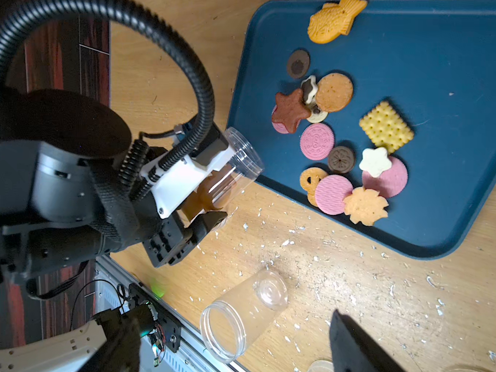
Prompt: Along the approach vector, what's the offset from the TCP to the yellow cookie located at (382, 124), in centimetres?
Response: 19.8 cm.

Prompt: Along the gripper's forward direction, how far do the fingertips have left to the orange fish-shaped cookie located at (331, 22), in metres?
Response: 0.257 m.

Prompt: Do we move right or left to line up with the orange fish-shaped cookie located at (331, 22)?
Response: Right.

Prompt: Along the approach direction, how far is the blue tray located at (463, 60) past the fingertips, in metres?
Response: 0.185 m.

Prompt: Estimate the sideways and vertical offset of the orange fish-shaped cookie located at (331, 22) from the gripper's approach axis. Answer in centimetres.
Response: Right 10.6 cm / up 12.2 cm.

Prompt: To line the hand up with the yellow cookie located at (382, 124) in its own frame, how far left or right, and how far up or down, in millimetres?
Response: Right 155 mm / up 31 mm.

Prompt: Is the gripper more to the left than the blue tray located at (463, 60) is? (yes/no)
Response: Yes.

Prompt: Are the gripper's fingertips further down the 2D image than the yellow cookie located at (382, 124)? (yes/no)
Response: Yes.

